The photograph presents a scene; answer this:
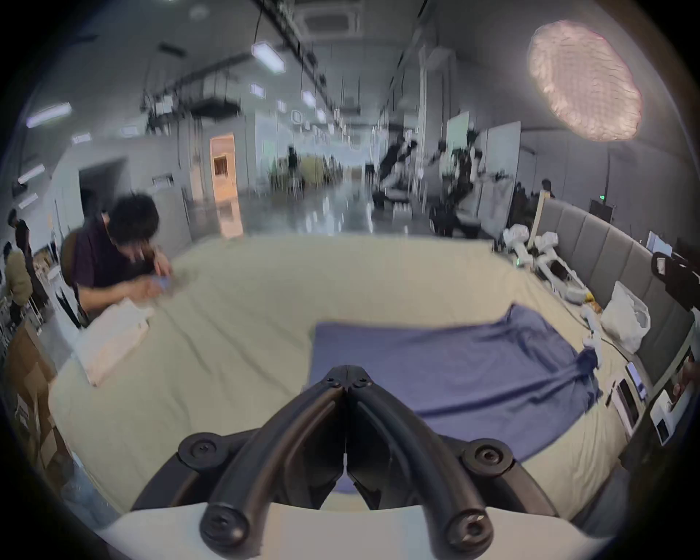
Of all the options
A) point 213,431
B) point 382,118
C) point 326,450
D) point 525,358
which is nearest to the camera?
point 326,450

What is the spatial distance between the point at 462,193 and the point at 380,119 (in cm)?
499.1

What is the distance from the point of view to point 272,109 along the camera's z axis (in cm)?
476.7

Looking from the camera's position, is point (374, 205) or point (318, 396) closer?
point (318, 396)

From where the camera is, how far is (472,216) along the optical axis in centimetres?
240.0

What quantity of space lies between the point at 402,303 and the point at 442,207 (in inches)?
98.41

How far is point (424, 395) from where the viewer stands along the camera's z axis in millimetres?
291

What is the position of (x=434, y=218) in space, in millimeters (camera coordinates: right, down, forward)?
(1119, -838, 2546)

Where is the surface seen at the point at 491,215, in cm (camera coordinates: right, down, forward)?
(214.0, -99.3, 256.3)

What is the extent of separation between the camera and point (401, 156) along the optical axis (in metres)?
3.350

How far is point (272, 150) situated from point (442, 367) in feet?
23.372

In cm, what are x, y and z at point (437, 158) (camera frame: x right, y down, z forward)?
(234.8, -329.6, 462.4)

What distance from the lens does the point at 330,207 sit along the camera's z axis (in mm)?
3940

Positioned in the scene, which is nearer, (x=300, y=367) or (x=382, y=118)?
(x=300, y=367)

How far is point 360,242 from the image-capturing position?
87.6 cm

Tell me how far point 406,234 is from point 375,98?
5.710 metres

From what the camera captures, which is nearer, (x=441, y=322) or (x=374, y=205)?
(x=441, y=322)

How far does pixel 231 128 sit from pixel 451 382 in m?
7.768

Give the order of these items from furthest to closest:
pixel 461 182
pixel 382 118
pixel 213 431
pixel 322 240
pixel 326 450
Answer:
pixel 382 118
pixel 461 182
pixel 322 240
pixel 213 431
pixel 326 450

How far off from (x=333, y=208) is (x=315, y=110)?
4.203 meters

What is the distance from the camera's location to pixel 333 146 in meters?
5.622

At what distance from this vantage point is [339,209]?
12.538 feet

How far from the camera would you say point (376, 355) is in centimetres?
36.6
